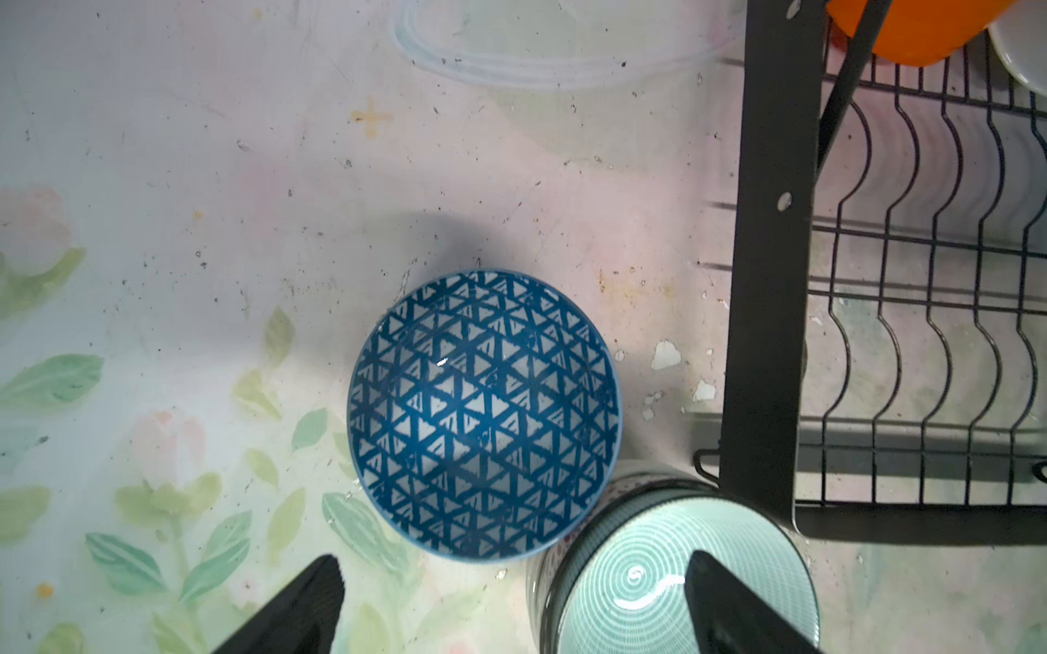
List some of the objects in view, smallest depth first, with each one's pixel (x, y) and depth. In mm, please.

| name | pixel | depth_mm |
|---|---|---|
| light green bowl | [629, 598] | 166 |
| blue patterned bowl | [484, 407] | 204 |
| clear plastic lid | [537, 44] | 233 |

